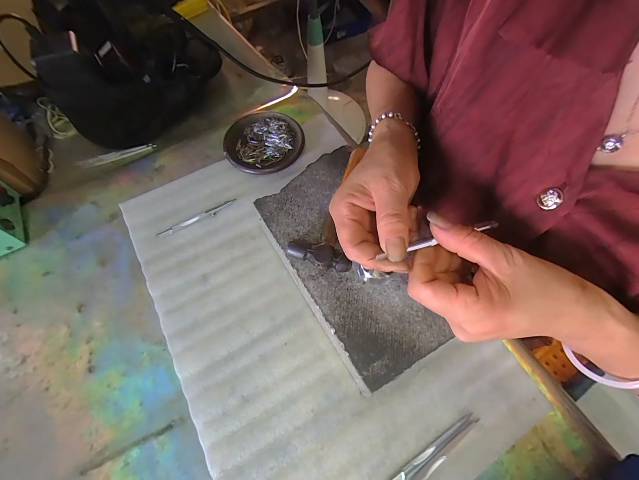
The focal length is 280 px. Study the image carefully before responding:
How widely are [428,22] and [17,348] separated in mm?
535

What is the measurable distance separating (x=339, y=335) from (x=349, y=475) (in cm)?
13.1

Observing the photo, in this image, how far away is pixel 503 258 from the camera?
0.184 meters

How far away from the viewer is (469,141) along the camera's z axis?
0.742ft

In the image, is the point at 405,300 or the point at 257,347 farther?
the point at 257,347

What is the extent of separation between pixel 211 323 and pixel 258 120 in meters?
0.301

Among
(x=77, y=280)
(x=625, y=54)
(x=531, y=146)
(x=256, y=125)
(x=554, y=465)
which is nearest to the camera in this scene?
(x=625, y=54)

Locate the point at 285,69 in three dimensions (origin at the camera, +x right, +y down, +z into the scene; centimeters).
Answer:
(-15.4, -76.8, 125.6)

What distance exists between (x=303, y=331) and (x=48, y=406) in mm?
272

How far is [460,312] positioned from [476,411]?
0.179m

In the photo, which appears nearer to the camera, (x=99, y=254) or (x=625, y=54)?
(x=625, y=54)

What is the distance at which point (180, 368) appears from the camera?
295 millimetres

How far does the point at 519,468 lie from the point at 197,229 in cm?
43.2

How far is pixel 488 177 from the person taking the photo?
23.3cm

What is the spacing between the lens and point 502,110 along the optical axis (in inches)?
8.10

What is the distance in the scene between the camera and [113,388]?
29.4cm

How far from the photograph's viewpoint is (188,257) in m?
0.350

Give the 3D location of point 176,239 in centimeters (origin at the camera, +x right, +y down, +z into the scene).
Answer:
(-18.3, -0.1, 35.7)

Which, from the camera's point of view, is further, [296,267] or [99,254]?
[99,254]

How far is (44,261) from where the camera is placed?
0.352 metres

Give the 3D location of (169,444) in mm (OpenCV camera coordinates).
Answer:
(-147, 200, 272)

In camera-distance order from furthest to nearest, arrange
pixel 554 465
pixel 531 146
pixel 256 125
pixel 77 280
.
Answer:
pixel 256 125, pixel 77 280, pixel 554 465, pixel 531 146

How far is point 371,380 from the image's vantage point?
24.3cm
